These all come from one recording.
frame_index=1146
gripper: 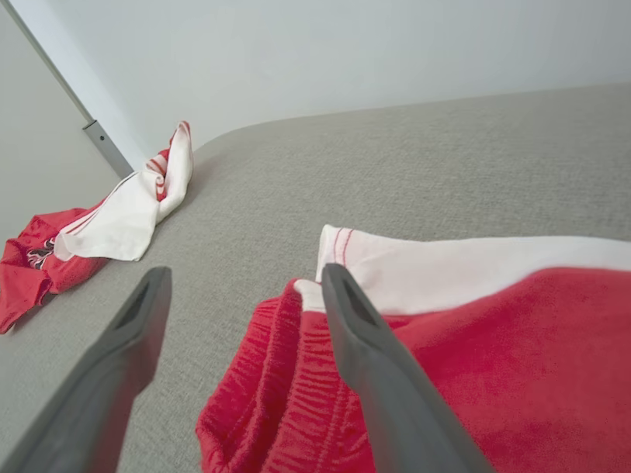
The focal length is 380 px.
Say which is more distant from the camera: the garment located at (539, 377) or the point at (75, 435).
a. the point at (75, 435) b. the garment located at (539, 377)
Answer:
b.
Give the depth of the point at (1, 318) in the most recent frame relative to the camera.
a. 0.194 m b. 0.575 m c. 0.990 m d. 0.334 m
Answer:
d.
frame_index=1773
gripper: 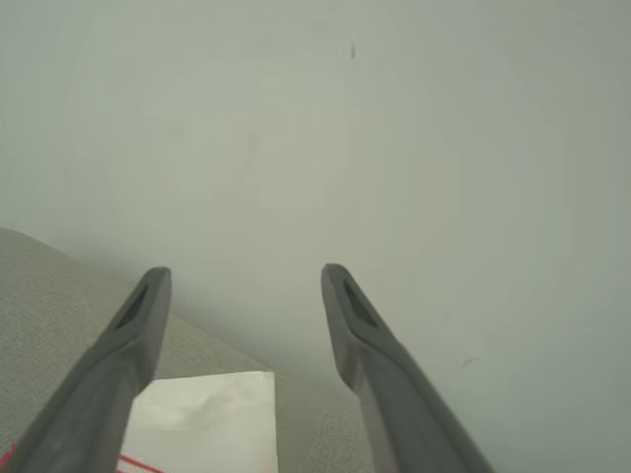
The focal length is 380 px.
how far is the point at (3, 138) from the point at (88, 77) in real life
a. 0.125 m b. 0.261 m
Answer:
b.
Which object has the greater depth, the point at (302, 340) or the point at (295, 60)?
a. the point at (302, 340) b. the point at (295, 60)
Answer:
a.
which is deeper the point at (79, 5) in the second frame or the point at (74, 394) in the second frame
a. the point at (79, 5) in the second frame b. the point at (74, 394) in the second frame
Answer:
a.
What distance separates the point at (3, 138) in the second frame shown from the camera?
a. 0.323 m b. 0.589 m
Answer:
b.
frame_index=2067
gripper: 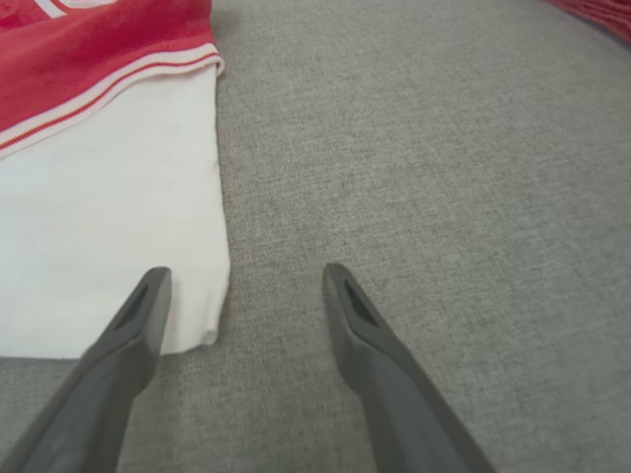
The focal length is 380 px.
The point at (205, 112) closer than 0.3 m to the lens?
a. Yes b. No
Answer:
a.
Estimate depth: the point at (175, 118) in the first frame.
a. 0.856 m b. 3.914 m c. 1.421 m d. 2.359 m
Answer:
a.
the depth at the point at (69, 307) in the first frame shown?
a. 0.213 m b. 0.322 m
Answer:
b.
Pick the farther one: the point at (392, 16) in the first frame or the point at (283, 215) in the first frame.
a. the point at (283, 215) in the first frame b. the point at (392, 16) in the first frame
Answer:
b.
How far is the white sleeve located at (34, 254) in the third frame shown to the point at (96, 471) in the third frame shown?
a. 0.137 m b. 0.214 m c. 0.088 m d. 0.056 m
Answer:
c.
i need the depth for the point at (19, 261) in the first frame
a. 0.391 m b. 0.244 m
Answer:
a.
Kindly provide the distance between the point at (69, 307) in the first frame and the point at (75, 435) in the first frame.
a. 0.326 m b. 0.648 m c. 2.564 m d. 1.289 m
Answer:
a.
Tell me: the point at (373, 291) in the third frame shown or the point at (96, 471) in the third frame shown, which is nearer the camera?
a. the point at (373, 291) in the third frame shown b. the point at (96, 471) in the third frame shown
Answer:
b.
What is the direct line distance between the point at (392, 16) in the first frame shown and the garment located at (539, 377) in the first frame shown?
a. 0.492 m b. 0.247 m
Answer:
a.
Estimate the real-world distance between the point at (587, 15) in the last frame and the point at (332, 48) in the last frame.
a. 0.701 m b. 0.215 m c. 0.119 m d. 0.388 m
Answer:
c.
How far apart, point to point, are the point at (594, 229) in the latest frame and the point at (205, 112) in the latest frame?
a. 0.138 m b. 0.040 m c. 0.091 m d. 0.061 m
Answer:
a.
